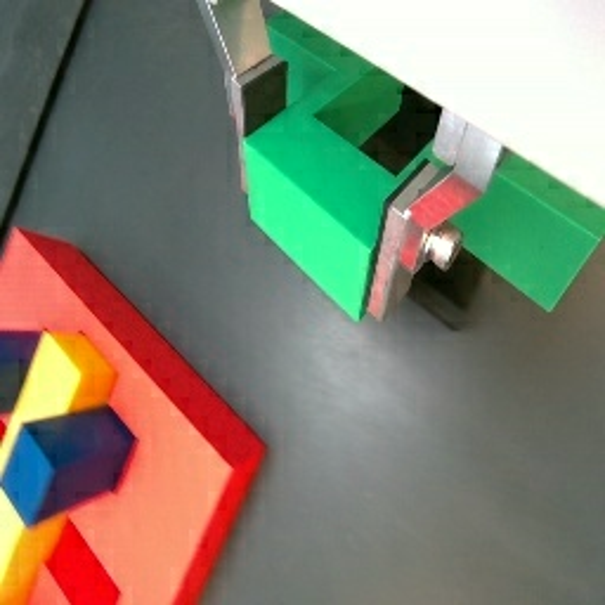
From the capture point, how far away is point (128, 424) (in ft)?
0.797

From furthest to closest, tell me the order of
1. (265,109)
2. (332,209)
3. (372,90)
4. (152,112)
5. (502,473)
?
(152,112) → (502,473) → (372,90) → (265,109) → (332,209)

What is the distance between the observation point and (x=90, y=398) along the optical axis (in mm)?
236

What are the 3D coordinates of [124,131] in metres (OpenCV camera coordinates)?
(-0.153, -0.117, 0.328)

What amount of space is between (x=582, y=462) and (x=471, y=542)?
7.0 cm

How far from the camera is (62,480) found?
197 millimetres

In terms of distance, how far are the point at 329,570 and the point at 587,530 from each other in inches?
5.92

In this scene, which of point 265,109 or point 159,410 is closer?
point 265,109

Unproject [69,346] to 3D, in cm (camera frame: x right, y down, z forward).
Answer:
(-14.6, 2.0, 23.8)

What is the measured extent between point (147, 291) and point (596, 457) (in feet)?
1.042

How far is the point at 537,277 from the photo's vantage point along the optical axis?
146mm

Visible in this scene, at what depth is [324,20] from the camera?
0.265 feet

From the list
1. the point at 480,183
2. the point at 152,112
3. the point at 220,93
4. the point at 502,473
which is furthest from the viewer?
the point at 152,112

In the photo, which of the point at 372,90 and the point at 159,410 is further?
the point at 159,410

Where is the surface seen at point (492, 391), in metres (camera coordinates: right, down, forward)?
(0.119, 0.039, 0.222)

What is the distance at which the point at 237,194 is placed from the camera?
11.28 inches

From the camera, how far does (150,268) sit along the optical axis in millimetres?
310

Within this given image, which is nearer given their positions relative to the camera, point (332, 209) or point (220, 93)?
point (332, 209)

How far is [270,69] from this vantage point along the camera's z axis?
14.6 centimetres

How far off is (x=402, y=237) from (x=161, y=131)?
268 millimetres

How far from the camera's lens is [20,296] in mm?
282

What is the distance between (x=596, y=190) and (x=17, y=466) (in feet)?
0.835

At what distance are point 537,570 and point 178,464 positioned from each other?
21.5 centimetres
